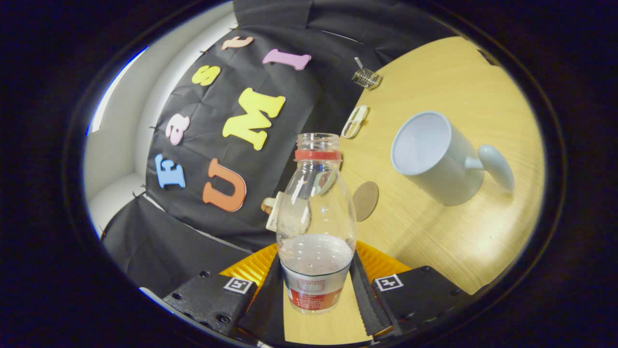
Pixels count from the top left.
<question>Judging from the image, how far is the surface at (241,79) from the surface at (298,226), in centimetres? No need to be exact. Don't use digits.</question>
<answer>one hundred two centimetres</answer>
<question>Tell me the distance from the viewpoint to the surface at (272,115). Answer in centimetres. No need to be exact. Don't use digits.</question>
<answer>seventy-five centimetres</answer>
<question>The surface at (241,79) is how far from the camera, in centimetres? No need to be exact. Don't use digits.</question>
<answer>sixty-eight centimetres</answer>
<question>camera distance: the surface at (257,112) less than the surface at (245,263)?</question>
<answer>no</answer>
<question>Guess how far the surface at (347,268) is from the lens. Answer in centimetres. No need to be exact. Don't use digits.</question>
<answer>ten centimetres</answer>
